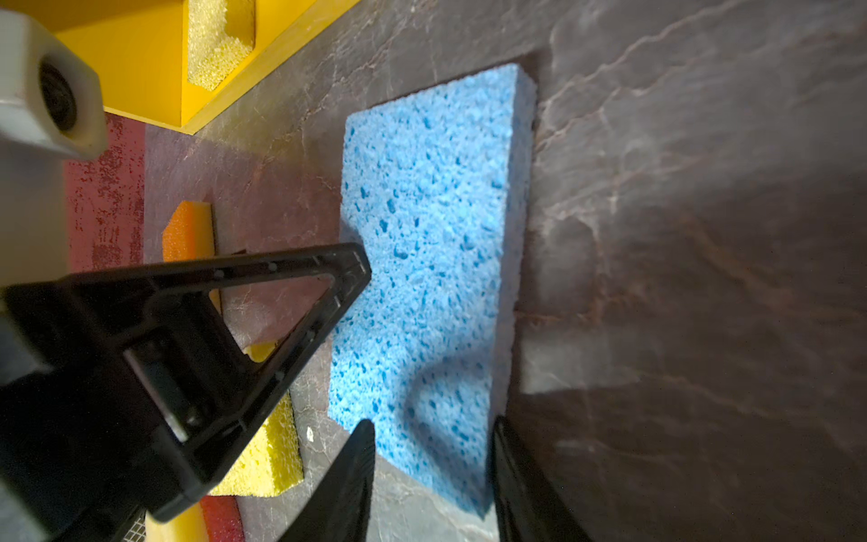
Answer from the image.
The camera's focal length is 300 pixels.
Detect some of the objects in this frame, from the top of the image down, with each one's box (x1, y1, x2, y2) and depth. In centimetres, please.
- yellow box: [0, 0, 359, 134]; 26.4 cm
- yellow sponge: [187, 0, 255, 91]; 18.0 cm
- blue sponge: [329, 64, 535, 515]; 9.7 cm
- orange sponge: [162, 201, 221, 310]; 25.1 cm

